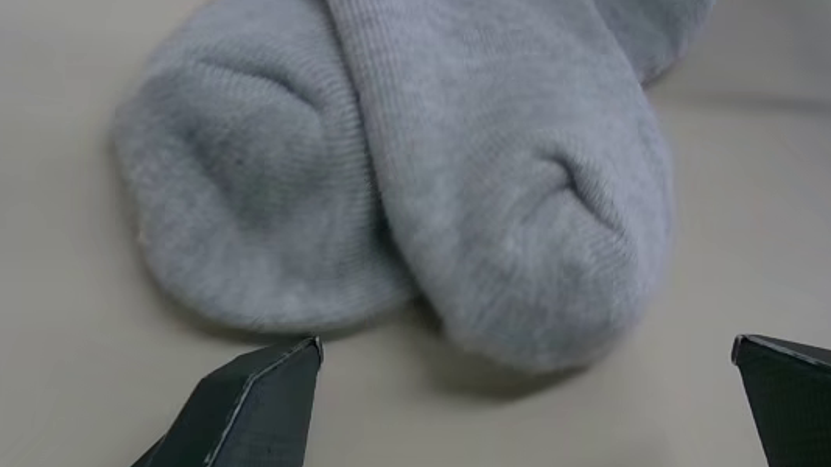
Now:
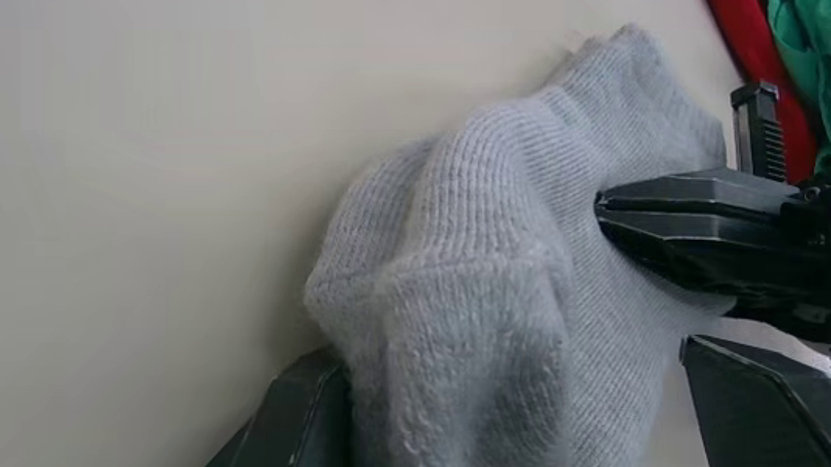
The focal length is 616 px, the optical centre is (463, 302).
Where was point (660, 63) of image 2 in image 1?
out of view
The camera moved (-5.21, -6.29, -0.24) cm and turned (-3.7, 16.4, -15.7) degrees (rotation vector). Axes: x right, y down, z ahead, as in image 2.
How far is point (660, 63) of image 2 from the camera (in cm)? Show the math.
In image 1: out of view, so can't triangulate
Depth ≈ 18.7 cm
